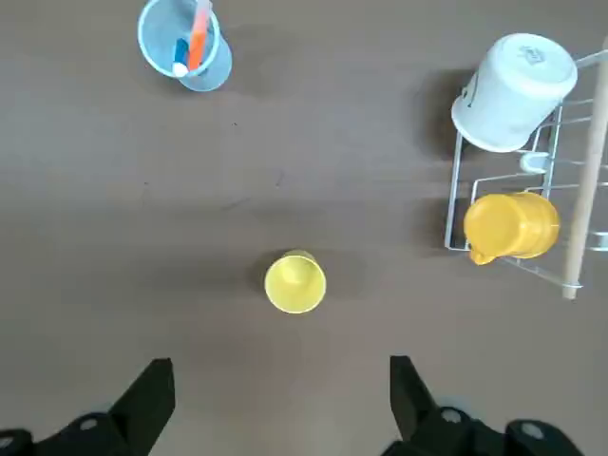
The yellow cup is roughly 7.5 cm across.
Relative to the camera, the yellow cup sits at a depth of 48.1 cm.
